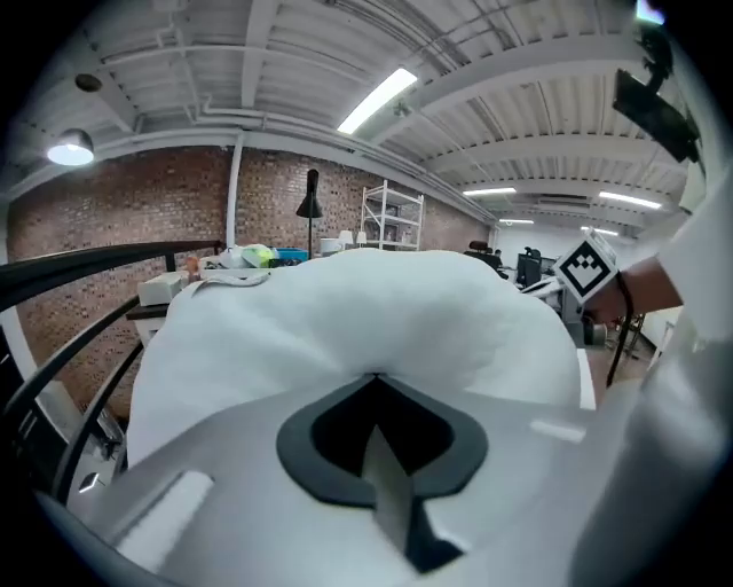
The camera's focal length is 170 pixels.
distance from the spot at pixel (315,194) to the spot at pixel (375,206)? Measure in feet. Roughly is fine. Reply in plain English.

Somewhere around 9 ft.

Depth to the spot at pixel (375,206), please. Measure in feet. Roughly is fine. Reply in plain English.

11 ft.

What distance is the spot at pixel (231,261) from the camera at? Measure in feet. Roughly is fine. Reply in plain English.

I'd say 2 ft.

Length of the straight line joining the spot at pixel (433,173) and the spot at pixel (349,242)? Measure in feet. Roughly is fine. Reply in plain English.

That's roughly 10 ft.

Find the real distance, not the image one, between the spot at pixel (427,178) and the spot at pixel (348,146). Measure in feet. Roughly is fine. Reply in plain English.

Just about 7 ft.

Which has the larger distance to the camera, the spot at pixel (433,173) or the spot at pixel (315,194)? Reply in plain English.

The spot at pixel (433,173), it's more distant.

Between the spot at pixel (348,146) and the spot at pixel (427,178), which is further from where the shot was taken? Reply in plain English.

It would be the spot at pixel (427,178).

